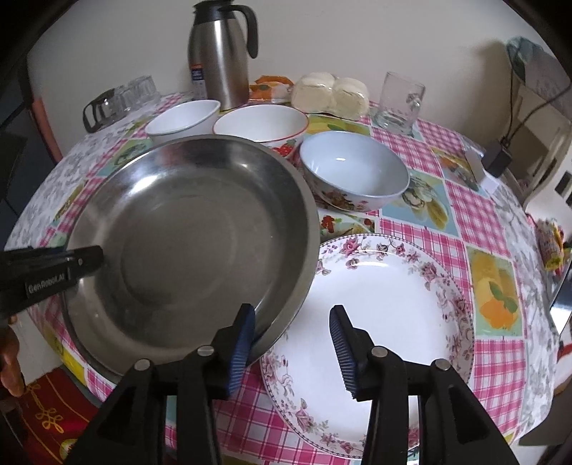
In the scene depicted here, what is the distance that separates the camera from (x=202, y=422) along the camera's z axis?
43 mm

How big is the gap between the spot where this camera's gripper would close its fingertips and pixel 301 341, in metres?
0.037

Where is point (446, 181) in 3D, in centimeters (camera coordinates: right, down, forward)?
(25.1, -11.3, 27.4)

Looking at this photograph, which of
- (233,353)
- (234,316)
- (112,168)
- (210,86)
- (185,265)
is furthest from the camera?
(210,86)

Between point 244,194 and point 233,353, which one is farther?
point 244,194

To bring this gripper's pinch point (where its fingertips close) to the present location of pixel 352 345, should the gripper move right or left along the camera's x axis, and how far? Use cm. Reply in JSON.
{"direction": "right", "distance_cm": 2.4}

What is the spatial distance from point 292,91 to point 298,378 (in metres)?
0.425

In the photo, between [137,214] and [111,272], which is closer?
[111,272]

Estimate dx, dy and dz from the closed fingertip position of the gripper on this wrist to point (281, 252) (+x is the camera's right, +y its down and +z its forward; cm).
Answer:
(-0.8, -3.6, 3.1)

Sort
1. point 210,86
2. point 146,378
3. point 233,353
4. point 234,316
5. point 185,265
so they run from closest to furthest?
point 146,378, point 233,353, point 234,316, point 185,265, point 210,86

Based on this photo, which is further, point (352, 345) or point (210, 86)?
point (210, 86)

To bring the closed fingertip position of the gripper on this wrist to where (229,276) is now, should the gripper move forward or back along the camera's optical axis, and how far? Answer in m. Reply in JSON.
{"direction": "forward", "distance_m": 0.028}

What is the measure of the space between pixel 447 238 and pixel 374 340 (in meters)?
0.163

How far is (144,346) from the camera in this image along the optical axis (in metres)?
0.120

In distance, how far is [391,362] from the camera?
0.067 meters

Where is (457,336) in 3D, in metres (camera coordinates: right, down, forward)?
(0.146, 0.074, 0.141)

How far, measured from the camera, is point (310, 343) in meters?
0.151

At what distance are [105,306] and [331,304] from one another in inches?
7.45

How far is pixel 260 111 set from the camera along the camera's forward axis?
25.1cm

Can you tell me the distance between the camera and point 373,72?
1.256 feet

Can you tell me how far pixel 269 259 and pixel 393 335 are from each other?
118 millimetres

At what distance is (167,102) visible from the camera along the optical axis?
442mm

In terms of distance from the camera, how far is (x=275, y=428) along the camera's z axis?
120 mm

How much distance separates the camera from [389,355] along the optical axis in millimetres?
70

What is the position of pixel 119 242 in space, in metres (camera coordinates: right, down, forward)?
(-0.167, -0.009, 0.167)

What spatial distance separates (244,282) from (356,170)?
180 millimetres

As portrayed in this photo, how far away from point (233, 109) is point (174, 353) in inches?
17.79
